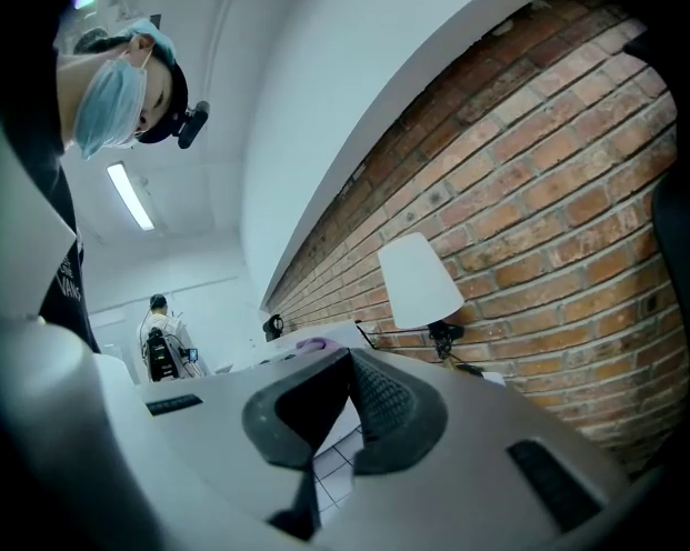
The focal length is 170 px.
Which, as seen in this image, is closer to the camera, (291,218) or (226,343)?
(291,218)

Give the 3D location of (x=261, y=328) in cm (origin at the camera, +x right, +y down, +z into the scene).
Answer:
(-142.9, 91.5, 267.5)

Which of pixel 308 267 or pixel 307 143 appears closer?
pixel 307 143

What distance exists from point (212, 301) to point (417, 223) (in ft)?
10.55

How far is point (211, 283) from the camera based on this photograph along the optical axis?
2496 mm

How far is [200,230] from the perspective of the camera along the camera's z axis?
97.24 inches

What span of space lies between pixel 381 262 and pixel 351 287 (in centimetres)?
35.9

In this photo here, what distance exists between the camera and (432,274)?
300 mm

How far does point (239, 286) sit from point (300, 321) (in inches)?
78.01

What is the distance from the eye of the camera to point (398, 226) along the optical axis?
1.536 ft

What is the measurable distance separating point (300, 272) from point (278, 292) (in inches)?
33.83

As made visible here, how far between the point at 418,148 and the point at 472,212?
21.9 centimetres

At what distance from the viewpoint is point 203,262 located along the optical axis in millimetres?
2511

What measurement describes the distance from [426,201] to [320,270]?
65.2 centimetres

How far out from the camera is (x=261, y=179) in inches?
40.78

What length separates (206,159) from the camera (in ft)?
4.59

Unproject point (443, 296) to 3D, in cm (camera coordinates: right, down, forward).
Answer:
(18.4, 4.0, 28.6)

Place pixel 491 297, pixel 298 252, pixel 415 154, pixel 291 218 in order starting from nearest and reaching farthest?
pixel 491 297 < pixel 415 154 < pixel 291 218 < pixel 298 252

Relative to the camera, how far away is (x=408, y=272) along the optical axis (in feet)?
1.02

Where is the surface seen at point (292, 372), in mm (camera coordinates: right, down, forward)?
(-25, 47, 73)

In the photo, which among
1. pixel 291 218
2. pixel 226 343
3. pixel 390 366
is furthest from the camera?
pixel 226 343

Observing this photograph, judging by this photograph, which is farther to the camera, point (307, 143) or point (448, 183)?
point (307, 143)

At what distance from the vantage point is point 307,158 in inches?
20.20
